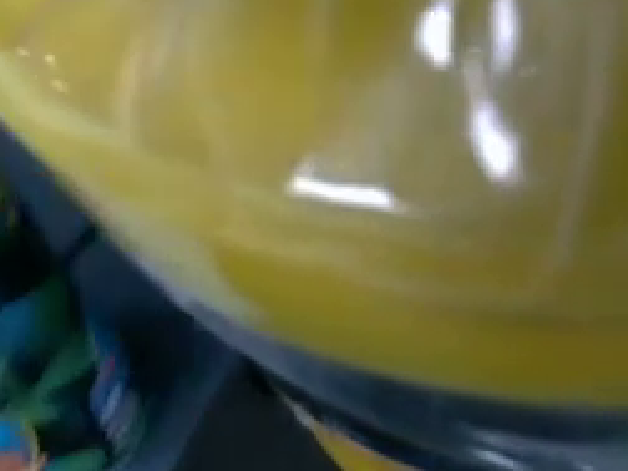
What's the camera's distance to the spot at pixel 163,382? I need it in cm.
roughly 32.5 centimetres
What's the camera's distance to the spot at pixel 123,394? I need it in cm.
roughly 28.7 centimetres
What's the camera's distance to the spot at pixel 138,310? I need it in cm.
roughly 34.2 centimetres
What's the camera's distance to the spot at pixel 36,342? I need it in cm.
roughly 23.4 centimetres
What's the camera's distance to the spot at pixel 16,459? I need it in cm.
roughly 26.4 centimetres
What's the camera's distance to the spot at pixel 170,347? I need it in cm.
roughly 33.1 centimetres
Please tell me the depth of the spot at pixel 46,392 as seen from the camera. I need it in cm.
roughly 24.9 centimetres
